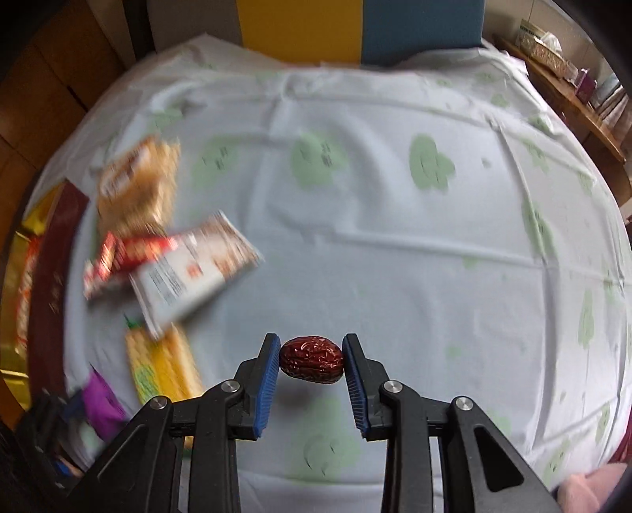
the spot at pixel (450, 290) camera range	14 cm
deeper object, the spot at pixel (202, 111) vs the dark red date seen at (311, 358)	The spot at pixel (202, 111)
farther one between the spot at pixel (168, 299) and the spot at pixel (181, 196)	The spot at pixel (181, 196)
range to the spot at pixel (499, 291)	14 cm
